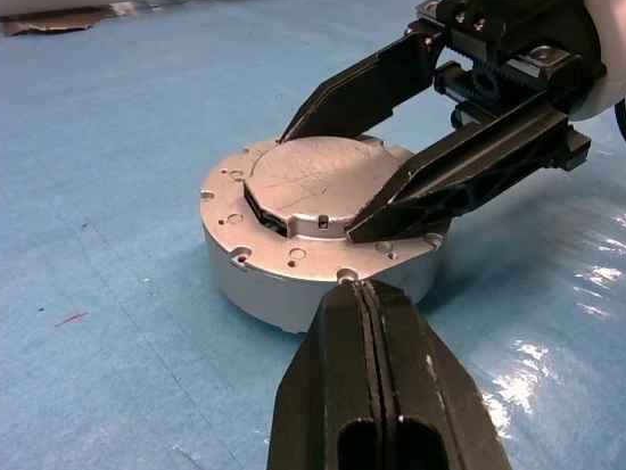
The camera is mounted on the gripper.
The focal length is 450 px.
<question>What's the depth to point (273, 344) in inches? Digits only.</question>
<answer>6</answer>
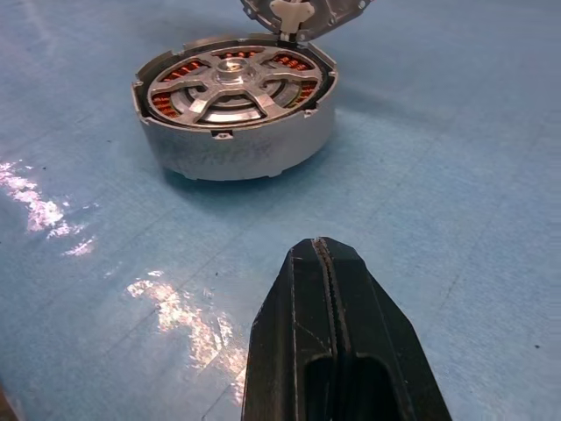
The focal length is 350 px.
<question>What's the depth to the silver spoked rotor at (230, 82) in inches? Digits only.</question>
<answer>6</answer>
